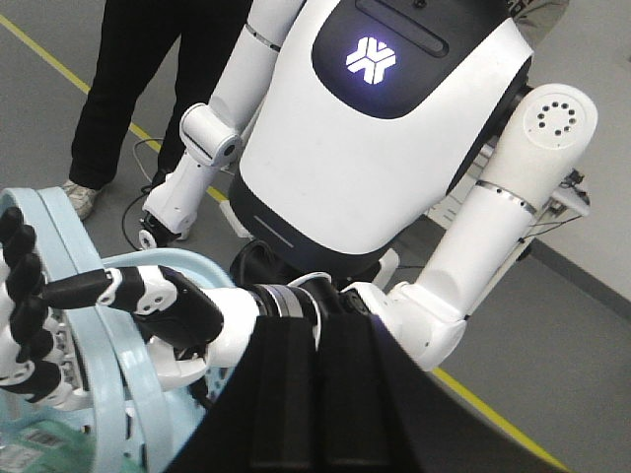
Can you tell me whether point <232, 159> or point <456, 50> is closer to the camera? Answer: point <456, 50>
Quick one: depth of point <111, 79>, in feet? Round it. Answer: 5
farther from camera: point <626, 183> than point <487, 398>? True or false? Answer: True.
